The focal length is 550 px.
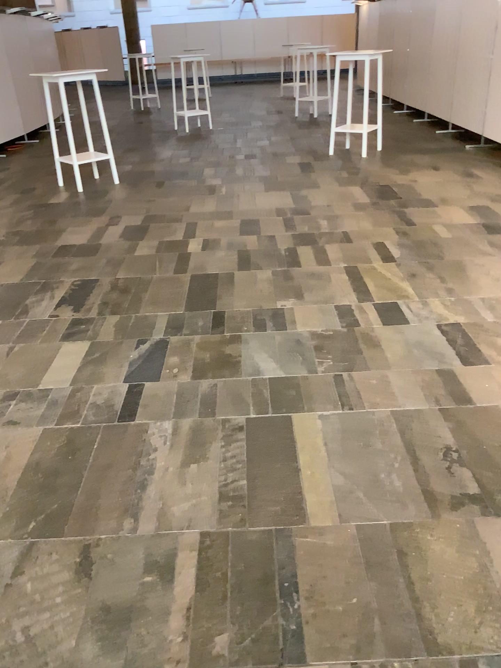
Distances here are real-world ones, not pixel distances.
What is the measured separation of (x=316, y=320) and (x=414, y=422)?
1.00m

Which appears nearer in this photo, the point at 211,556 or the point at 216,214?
the point at 211,556

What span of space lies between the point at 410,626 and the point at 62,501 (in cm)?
121

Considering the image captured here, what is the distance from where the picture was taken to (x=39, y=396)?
2574 mm

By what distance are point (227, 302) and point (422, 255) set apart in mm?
1495

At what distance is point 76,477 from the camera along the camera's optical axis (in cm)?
208

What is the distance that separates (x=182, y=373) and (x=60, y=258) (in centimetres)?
207

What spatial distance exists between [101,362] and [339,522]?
1.52 meters

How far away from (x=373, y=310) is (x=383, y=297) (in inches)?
7.7

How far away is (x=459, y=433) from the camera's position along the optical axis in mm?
2182

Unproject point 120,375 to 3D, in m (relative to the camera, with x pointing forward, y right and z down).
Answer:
(2.70, -0.63, 0.24)

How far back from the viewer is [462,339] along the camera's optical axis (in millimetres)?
2840

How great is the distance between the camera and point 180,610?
1.57 meters

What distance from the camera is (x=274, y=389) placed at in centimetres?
254

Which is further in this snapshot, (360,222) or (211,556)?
(360,222)

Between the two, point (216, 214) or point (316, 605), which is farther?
point (216, 214)

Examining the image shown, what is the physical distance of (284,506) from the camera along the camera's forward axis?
1.90m

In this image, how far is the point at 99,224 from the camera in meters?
4.93

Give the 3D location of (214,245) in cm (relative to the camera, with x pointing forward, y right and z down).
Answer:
(430, -27, -63)

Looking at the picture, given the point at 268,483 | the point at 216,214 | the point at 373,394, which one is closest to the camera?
the point at 268,483

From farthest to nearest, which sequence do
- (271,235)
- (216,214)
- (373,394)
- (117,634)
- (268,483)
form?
(216,214) > (271,235) > (373,394) > (268,483) > (117,634)

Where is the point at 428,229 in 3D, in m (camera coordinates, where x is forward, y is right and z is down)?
(4.38, 1.41, -0.77)

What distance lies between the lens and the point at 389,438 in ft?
7.18
